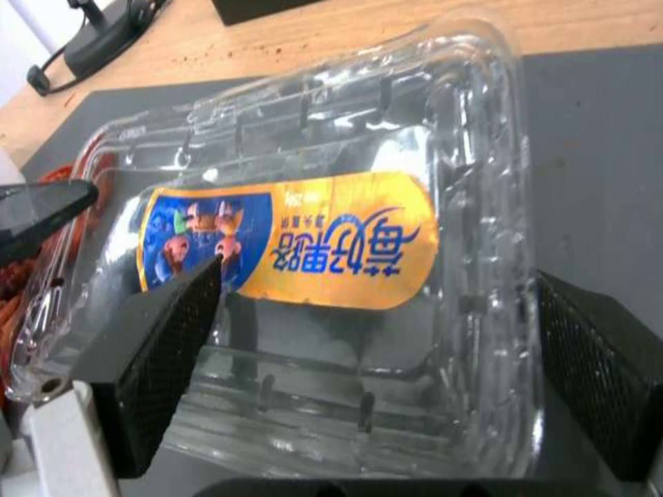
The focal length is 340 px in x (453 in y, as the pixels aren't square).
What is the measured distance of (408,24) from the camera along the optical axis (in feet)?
0.789

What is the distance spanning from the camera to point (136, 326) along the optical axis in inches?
3.30

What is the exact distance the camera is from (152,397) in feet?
0.262

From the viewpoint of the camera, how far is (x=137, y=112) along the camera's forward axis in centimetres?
35.3

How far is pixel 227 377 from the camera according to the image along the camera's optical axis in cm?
15.1

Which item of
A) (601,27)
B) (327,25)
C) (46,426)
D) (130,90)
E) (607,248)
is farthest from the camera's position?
(130,90)

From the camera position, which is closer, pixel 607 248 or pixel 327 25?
pixel 607 248

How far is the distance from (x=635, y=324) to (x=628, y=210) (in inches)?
2.36

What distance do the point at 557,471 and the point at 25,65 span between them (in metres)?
1.290

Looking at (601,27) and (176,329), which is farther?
(601,27)

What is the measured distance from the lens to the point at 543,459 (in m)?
0.101

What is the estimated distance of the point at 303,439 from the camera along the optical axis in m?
0.127

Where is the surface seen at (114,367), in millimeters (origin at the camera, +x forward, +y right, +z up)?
(72, -48, -19)

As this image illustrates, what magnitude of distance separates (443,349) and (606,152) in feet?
0.310

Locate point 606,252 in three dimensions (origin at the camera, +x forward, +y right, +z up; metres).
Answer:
(0.119, 0.098, 0.000)

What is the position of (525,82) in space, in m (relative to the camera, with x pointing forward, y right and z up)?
(0.172, 0.099, 0.067)

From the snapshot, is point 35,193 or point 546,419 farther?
point 35,193

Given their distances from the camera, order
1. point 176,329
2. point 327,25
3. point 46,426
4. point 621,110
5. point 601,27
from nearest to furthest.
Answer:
1. point 46,426
2. point 176,329
3. point 621,110
4. point 601,27
5. point 327,25

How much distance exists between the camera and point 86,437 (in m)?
0.062

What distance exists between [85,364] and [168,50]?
1.412ft

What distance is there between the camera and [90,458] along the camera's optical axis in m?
0.060

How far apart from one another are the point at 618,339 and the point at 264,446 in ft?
0.380

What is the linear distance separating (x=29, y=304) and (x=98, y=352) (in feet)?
0.573
